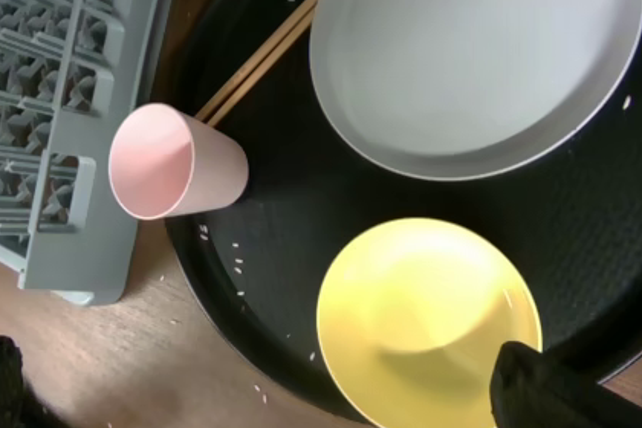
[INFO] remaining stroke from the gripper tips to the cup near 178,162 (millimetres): 261
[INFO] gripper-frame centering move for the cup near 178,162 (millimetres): left by 57; down by 65
